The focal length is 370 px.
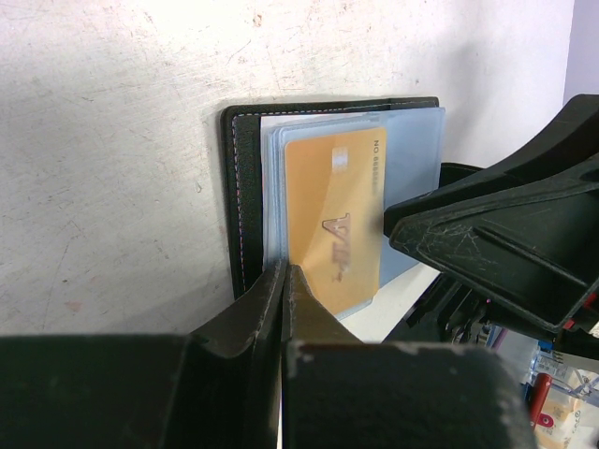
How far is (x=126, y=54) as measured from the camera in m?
0.100

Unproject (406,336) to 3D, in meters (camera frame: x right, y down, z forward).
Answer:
(0.080, 0.079, 0.270)

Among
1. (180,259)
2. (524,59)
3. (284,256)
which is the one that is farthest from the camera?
(524,59)

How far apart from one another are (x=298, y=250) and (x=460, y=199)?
0.274 feet

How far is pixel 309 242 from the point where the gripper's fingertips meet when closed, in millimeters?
15

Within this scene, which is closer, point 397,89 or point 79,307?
point 79,307

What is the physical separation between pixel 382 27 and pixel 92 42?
13.5 centimetres

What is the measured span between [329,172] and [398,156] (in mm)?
53

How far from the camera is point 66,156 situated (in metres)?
0.094

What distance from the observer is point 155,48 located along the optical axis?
10.5 centimetres

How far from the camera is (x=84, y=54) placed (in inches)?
3.66

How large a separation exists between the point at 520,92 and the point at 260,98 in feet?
1.045

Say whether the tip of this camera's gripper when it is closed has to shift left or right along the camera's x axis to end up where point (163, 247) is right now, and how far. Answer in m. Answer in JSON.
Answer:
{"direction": "left", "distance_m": 0.038}

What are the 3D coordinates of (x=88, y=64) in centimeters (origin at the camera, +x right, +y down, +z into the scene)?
(-5.4, -4.2, 9.4)

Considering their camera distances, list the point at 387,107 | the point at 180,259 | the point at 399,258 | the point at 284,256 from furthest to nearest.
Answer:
the point at 399,258, the point at 387,107, the point at 284,256, the point at 180,259

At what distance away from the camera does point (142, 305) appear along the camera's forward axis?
0.383 ft

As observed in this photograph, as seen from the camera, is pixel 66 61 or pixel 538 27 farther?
pixel 538 27

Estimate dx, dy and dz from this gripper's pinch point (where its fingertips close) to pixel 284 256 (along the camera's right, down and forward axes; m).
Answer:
(0.000, -0.006, -0.003)

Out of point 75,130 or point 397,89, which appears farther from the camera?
point 397,89

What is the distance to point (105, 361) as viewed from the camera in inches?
1.28

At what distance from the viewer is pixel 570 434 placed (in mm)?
698

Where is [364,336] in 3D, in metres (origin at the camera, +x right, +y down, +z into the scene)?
(0.041, 0.065, 0.222)

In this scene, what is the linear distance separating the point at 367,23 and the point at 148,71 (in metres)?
0.111

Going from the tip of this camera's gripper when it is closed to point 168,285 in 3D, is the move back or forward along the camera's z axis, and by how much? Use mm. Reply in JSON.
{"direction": "back", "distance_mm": 27}

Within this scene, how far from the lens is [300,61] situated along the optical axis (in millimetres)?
145

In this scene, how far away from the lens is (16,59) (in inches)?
3.29

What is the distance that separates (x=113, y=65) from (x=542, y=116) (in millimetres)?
464
